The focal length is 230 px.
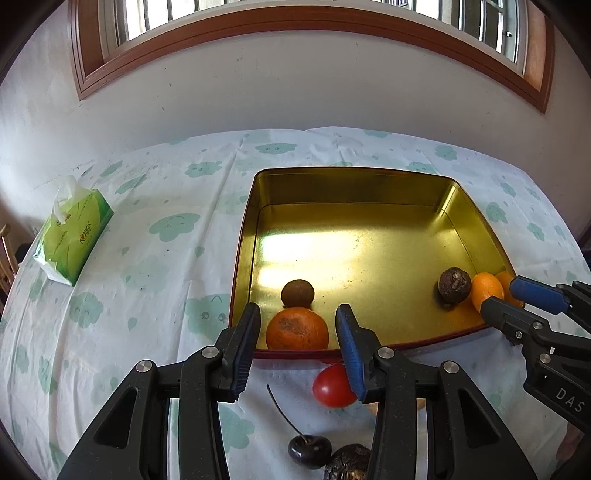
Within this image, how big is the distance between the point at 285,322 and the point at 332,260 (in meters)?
0.089

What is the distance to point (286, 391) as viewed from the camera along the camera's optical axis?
138 mm

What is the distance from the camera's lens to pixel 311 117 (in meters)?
0.493

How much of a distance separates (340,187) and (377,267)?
0.096 meters

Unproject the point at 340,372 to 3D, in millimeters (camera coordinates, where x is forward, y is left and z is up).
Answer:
(124, -26, -75)

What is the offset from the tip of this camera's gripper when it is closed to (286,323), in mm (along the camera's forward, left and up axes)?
(6, 7, -11)

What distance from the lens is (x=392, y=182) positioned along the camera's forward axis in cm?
22.9

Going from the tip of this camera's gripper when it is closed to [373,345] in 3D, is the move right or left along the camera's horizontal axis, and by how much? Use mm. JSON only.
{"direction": "right", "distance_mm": 31}

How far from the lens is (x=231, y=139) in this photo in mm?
380

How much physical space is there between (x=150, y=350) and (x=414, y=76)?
2.274 feet

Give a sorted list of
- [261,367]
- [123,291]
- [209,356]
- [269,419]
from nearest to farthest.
[209,356] → [269,419] → [261,367] → [123,291]

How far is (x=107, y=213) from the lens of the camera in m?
0.249

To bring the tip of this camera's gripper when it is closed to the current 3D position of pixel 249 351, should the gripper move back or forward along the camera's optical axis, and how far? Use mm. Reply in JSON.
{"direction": "back", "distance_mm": 44}

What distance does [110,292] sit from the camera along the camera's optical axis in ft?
0.600

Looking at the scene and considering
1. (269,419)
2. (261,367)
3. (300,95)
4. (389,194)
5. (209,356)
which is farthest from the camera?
(300,95)

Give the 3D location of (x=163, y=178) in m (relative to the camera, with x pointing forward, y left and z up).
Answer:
(0.315, 0.220, 0.117)

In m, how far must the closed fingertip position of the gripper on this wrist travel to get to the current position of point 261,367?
0.060

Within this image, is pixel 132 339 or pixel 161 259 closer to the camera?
pixel 132 339

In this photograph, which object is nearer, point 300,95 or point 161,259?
point 161,259

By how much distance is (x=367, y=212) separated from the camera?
0.813 ft

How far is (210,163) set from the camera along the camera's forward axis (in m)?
0.332

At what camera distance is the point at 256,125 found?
1.678ft

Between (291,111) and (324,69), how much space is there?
137 mm

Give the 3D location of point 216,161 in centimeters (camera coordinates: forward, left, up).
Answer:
(33.4, 13.1, 14.4)

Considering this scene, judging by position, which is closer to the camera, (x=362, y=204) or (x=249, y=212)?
(x=249, y=212)

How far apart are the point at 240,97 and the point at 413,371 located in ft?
1.953

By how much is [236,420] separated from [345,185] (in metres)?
0.241
